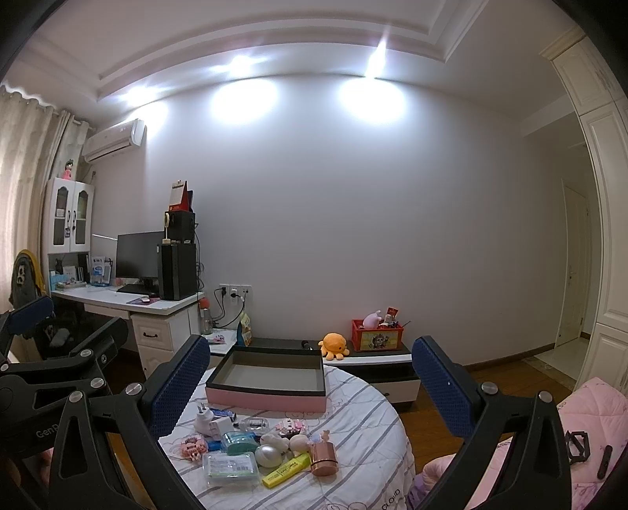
Between the point at (109, 327) and the point at (339, 360), the more distant from the lens is the point at (339, 360).
Relative to the camera, the point at (304, 150) sits at a depth of 1.60 meters.
The point at (372, 147) has a depth from the camera of 1.59 meters.
The camera is separated from the point at (140, 294) by 1.44 meters.
For the point at (134, 327) versus the point at (306, 133), closer to the camera is the point at (134, 327).
